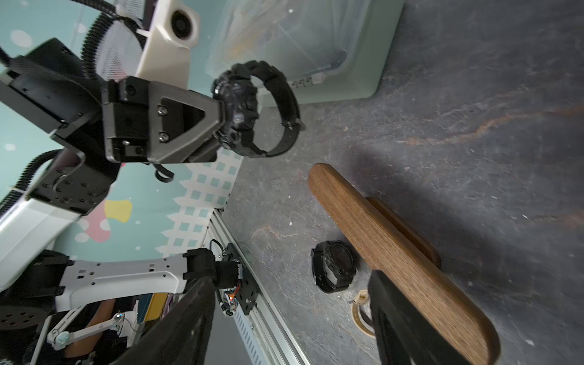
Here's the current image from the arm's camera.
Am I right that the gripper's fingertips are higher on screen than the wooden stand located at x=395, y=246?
no
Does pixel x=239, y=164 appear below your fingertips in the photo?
no
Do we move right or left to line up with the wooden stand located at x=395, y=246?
right
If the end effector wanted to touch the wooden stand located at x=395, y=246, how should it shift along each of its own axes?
4.3 in right, 2.6 in down and 3.8 in forward
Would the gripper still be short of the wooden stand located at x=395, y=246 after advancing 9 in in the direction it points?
no
